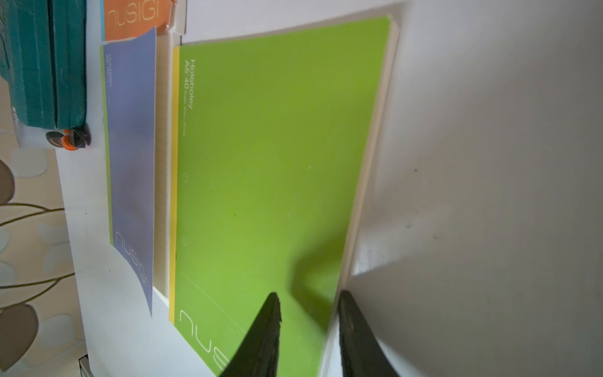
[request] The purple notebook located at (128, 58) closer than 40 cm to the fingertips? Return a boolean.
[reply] True
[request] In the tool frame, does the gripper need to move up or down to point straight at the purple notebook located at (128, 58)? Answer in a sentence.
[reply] It's up.
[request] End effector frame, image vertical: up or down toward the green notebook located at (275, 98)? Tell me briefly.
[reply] Looks like up.
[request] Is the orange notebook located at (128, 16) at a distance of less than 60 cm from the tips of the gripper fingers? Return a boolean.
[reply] True
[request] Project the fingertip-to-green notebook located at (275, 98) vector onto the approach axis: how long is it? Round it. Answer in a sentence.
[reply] It's 4 cm.
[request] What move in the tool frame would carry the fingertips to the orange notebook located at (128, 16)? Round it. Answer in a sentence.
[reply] Move 14 cm left, 13 cm up and 15 cm forward.
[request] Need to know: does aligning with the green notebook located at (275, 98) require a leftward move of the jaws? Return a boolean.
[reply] True
